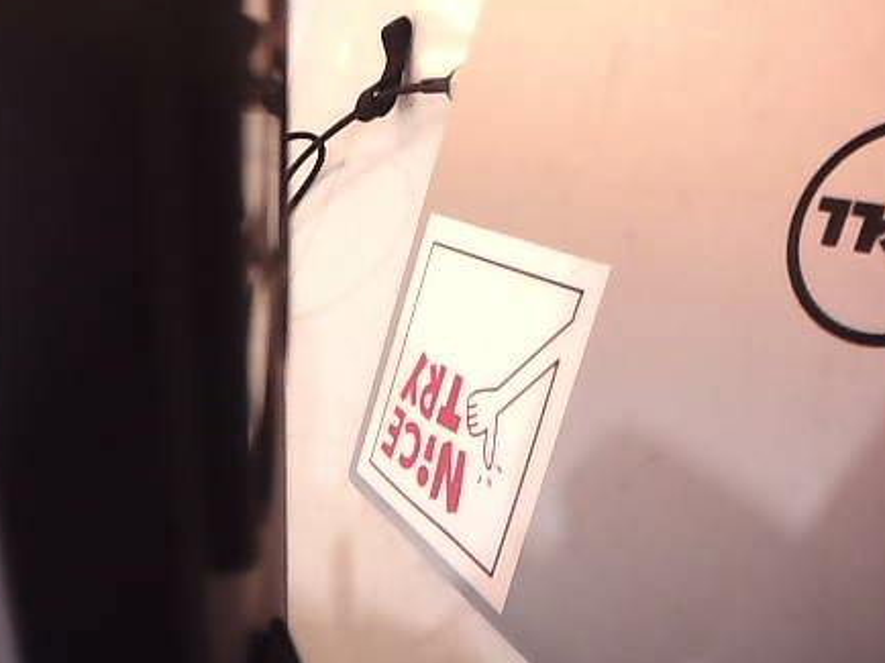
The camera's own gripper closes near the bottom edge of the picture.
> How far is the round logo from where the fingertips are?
5 inches
